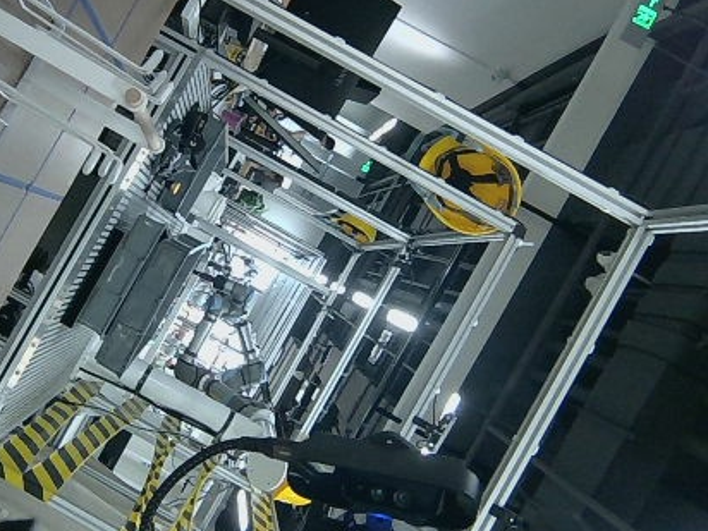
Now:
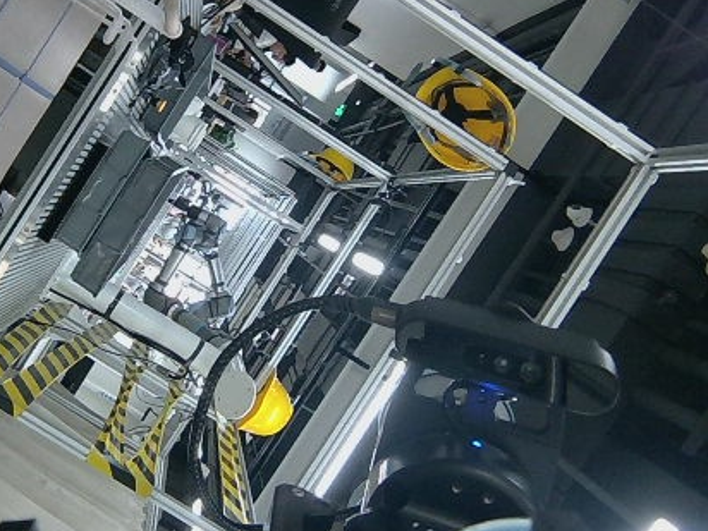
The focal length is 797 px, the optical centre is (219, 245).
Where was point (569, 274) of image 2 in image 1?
[575, 337]
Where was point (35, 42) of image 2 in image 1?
[37, 157]
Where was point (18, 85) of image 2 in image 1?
[24, 194]
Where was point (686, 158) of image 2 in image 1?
[676, 221]
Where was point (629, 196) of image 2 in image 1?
[628, 258]
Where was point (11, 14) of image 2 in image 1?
[10, 139]
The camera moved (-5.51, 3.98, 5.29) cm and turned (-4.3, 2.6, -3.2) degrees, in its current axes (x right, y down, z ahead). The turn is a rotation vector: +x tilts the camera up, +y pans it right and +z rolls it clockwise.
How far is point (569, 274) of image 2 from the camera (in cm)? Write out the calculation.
In image 1: (575, 337)
Lens distortion: small
Without the rotation = (575, 337) rotated by (4.3, -2.6, 3.2) degrees = (526, 294)
Shift in x = 526 - 569 = -43 px
Pixels from centre = 526 - 219 = 307 px
Depth = (focal length * move right - pixels from centre * move ahead) / shift = (797 * (-5.51) - 307 * 5.29) / (-43) = (-4391.47 - 1624.03) / (-43) = -6015.5 / (-43) = 139.9 cm
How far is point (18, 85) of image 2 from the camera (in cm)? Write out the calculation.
In image 1: (24, 194)
Lens distortion: small
Without the rotation = (24, 194) rotated by (4.3, -2.6, 3.2) degrees = (-12, 120)
Shift in y = 120 - 85 = 35 px
Pixels from centre = 120 - 245 = -125 px
Depth = (focal length * move down - pixels from centre * move ahead) / shift = (797 * 3.98 - (-125) * 5.29) / 35 = (3172.06 - (-661.25)) / 35 = 3833.31 / 35 = 109.5 cm
